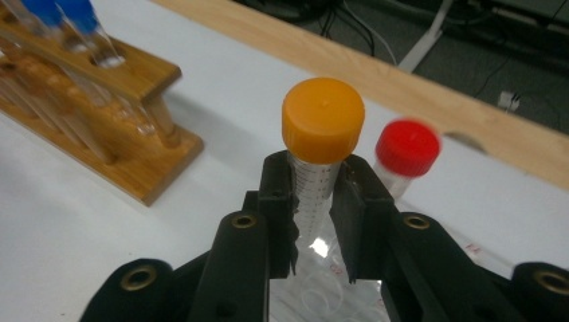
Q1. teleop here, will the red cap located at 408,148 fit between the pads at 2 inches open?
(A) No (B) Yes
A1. (B) Yes

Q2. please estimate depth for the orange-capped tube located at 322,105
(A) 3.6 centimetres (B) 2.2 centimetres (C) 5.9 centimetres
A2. (C) 5.9 centimetres

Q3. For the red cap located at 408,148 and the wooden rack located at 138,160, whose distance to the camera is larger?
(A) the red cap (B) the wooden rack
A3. (B) the wooden rack

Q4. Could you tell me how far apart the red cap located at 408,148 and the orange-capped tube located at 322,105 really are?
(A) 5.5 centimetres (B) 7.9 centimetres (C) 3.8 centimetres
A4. (A) 5.5 centimetres

